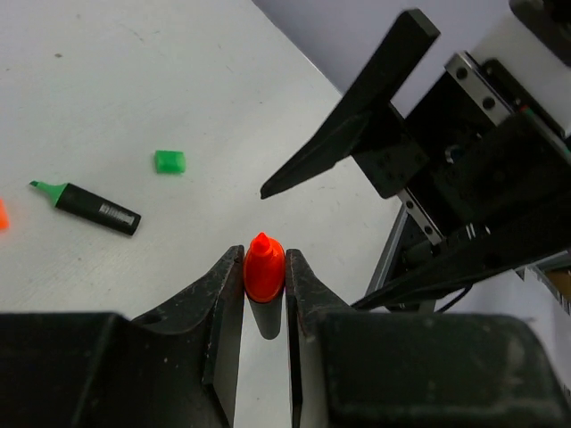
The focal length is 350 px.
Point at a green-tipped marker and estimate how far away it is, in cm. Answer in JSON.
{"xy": [70, 198], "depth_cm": 32.3}
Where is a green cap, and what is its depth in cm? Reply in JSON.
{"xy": [169, 162], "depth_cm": 39.9}
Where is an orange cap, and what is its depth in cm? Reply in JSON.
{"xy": [264, 263], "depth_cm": 12.8}
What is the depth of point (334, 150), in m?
0.216
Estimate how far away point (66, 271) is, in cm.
31.1
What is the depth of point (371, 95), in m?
0.184
